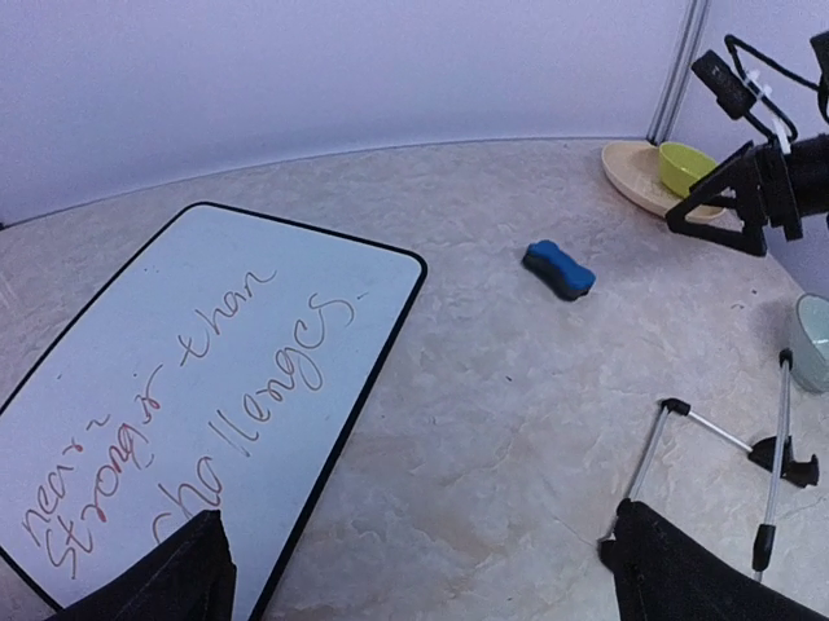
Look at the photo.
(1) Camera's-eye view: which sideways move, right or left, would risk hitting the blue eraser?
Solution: Right
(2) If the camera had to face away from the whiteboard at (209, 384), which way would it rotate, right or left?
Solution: Right
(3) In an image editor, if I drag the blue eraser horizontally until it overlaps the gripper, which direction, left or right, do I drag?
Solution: Left
